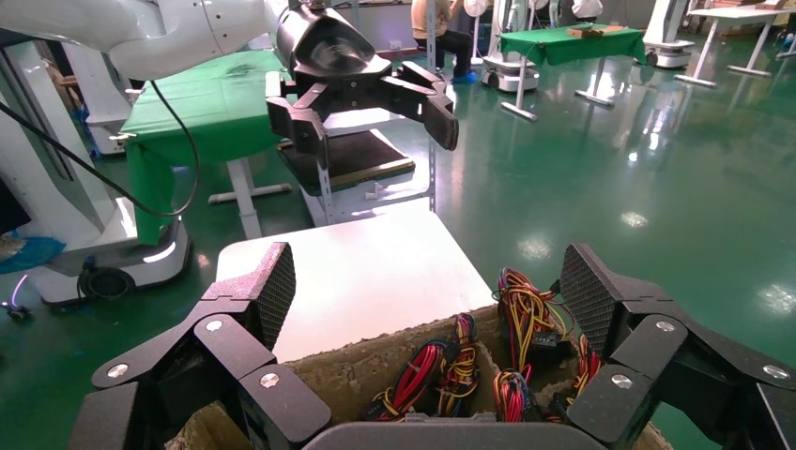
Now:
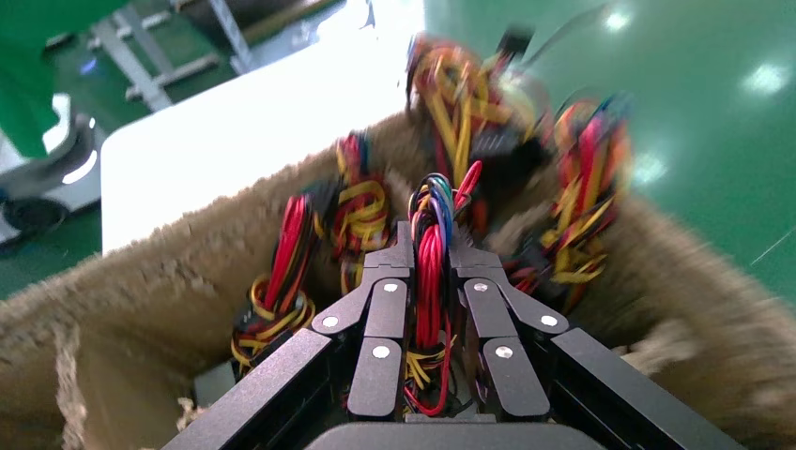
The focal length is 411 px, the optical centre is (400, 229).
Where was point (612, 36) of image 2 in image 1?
[627, 241]
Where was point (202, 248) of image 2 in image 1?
[366, 363]
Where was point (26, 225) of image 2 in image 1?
[94, 290]
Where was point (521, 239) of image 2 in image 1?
[553, 398]
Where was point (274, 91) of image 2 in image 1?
[360, 241]
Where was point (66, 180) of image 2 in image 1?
[145, 261]
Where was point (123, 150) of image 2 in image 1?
[236, 260]
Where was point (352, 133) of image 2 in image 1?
[464, 314]
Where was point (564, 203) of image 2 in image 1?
[580, 383]
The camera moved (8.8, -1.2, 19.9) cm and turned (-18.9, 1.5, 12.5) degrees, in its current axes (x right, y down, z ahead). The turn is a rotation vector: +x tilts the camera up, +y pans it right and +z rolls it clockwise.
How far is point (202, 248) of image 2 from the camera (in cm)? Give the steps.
Match in image 1: (366, 363)
Lens distortion: small
With the camera's turn undone = (366, 363) rotated by (18.9, -1.5, -12.5) degrees = (371, 229)
Disparity in x = 371 - 202 = 169 px
Pixels from centre = 371 - 400 = -29 px
Depth = (focal length × move right - pixels from centre × move ahead) / disparity = (411 × 8.8 - (-29) × 19.9) / 169 = (3616.8 - (-577.1)) / 169 = 4193.9 / 169 = 24.8 cm
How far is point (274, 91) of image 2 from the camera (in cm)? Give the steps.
Match in image 1: (360, 241)
Lens distortion: small
With the camera's turn undone = (360, 241) rotated by (18.9, -1.5, -12.5) degrees = (336, 113)
Disparity in x = 336 - 274 = 62 px
Pixels from centre = 336 - 400 = -64 px
Depth = (focal length × move right - pixels from centre × move ahead) / disparity = (411 × 8.8 - (-64) × 19.9) / 62 = (3616.8 - (-1273.6)) / 62 = 4890.4 / 62 = 78.9 cm
